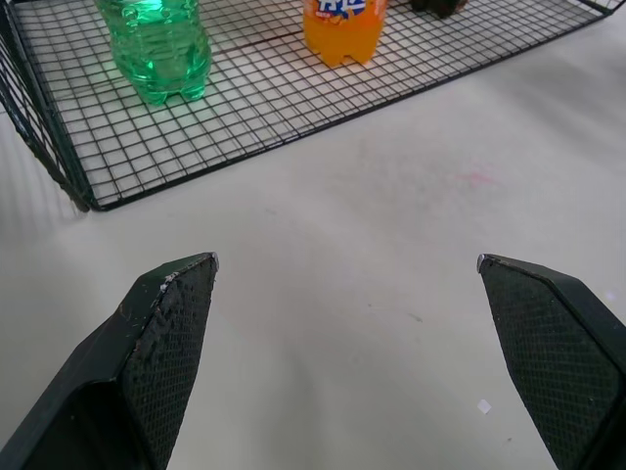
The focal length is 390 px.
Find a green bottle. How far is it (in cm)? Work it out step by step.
Position in the image: (159, 41)
Edge pixels: (112, 52), (210, 52)
Apparent size = 210 - 112 = 98 px
True size ≈ 6.0 cm
Depth = focal length × true size / apparent size = 390 × 6.0 / 98 = 23.9 cm
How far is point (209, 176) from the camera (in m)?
0.222
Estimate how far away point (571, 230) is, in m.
0.213
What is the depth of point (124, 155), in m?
0.232
